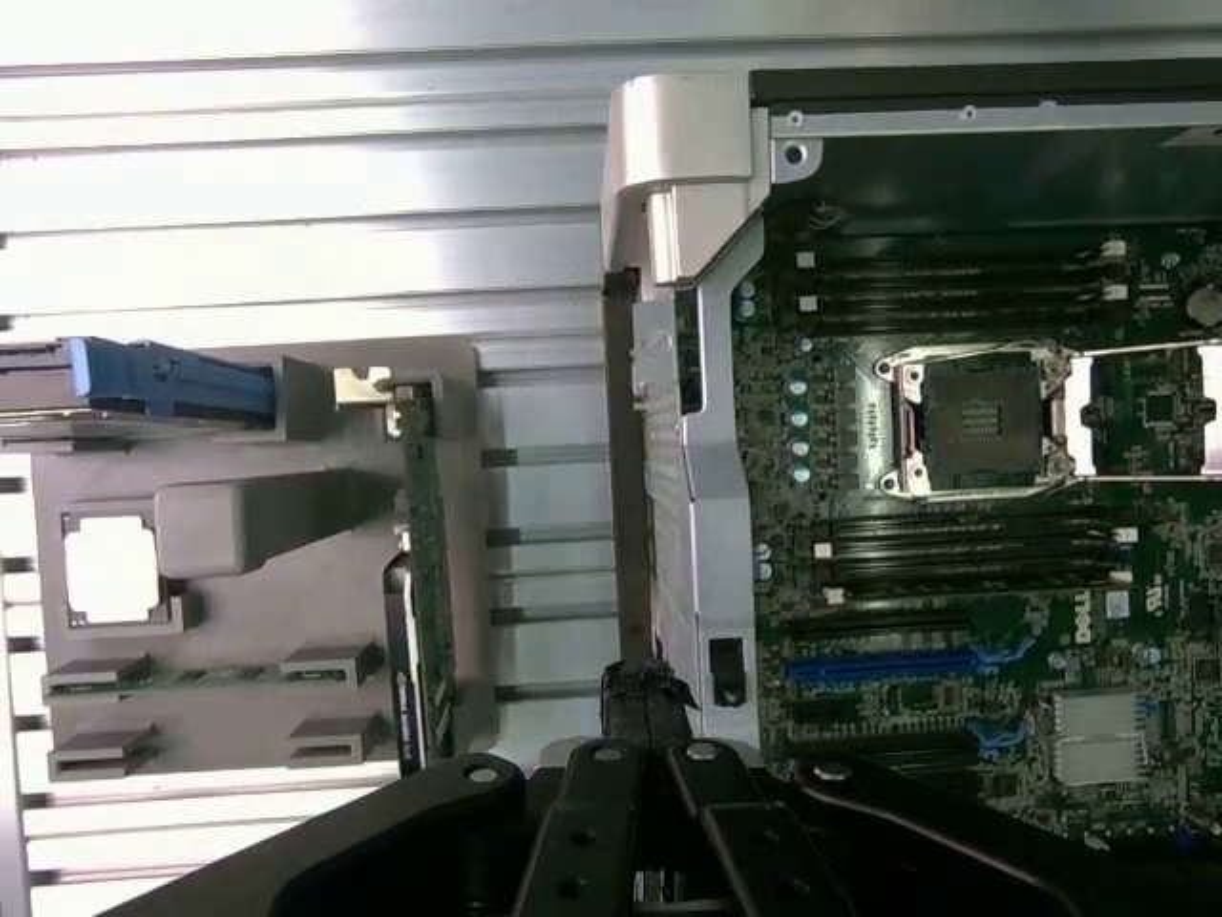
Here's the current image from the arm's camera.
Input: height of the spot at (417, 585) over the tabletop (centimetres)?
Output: ~7.9 cm
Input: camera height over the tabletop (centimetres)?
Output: ~37.8 cm
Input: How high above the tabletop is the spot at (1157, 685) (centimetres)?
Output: ~1.5 cm
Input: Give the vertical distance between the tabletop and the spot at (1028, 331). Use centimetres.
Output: ~1.9 cm
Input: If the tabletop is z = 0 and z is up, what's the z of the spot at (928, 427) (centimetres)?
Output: ~1.9 cm
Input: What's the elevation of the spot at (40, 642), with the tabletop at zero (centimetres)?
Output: ~0.0 cm
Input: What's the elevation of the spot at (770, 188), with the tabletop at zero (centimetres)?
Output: ~16.1 cm
